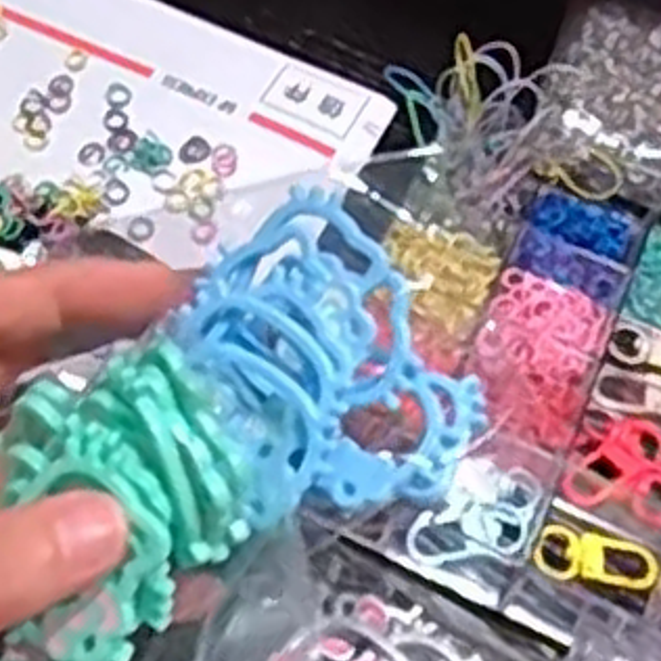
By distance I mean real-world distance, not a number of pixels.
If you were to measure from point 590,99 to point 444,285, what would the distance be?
0.087 meters

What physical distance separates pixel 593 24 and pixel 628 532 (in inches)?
7.15

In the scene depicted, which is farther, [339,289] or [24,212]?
[24,212]

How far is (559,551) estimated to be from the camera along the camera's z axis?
35.3cm

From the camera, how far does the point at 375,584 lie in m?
0.338

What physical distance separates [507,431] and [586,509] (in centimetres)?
2.8

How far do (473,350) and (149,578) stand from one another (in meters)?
0.141

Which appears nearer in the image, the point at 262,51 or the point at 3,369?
the point at 3,369

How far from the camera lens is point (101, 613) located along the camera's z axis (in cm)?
26.6

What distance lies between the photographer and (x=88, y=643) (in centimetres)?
26.8

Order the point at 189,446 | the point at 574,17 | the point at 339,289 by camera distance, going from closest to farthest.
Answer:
the point at 189,446 → the point at 339,289 → the point at 574,17

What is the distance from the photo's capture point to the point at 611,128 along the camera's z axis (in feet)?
1.373

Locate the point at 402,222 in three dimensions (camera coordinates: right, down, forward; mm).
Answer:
(21, -32, 394)

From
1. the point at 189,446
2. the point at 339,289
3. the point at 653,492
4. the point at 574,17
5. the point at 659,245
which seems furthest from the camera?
the point at 574,17

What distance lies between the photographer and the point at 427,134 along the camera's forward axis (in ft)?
1.314

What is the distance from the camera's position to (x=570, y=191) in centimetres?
41.0

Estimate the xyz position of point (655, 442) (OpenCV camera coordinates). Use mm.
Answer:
(88, 30, 373)

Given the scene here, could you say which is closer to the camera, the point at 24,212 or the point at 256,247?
the point at 256,247

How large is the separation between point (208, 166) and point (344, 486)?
14.5 cm

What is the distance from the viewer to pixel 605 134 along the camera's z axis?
41.8cm

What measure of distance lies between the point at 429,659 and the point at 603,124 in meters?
0.182

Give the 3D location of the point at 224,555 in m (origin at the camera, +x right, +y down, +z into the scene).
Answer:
(-0.022, 0.047, 0.276)

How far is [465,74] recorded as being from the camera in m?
0.386
